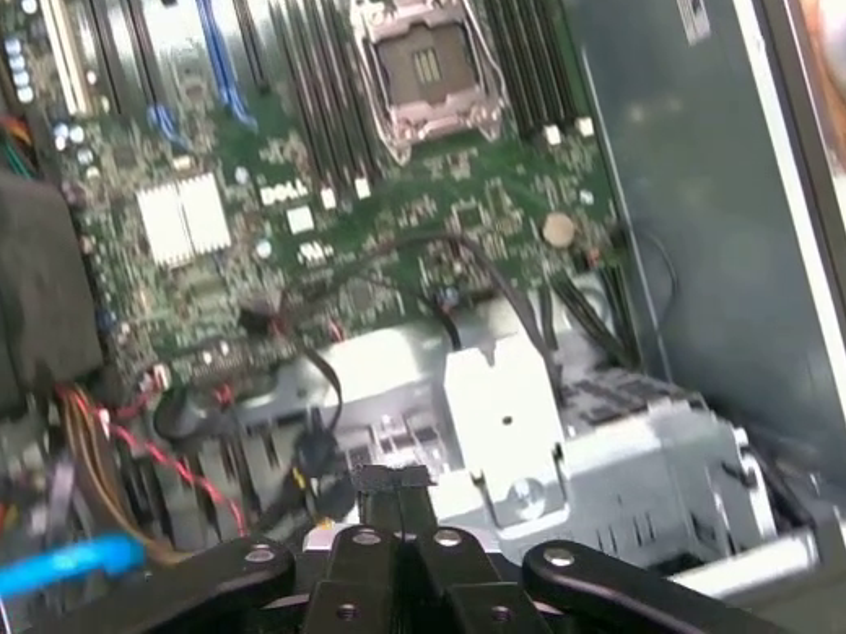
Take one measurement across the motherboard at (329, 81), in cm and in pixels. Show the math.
Physical span ≈ 31.4 cm
Opposite edges: (42, 162), (562, 17)
Apparent span = √((562 − 42)² + (162 − 17)²) = 540 px
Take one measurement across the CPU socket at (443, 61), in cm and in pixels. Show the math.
Physical span ≈ 7.6 cm
Opposite edges: (365, 82), (488, 49)
Apparent span = √((488 − 365)² + (82 − 49)²) = 127 px
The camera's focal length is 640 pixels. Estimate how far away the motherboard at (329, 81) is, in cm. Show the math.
Depth = focal length × physical span ÷ apparent span = 640 × 31.4 ÷ 540 = 37.2 cm
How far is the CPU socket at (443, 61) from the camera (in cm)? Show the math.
Depth = focal length × physical span ÷ apparent span = 640 × 7.6 ÷ 127 = 38.3 cm
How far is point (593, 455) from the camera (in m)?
0.302
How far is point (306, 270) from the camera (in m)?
0.372
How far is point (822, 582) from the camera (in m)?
0.239
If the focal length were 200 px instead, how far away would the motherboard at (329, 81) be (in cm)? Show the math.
Depth = focal length × physical span ÷ apparent span = 200 × 31.4 ÷ 540 = 11.6 cm
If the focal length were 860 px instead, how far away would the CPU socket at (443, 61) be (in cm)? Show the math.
Depth = focal length × physical span ÷ apparent span = 860 × 7.6 ÷ 127 = 51.5 cm
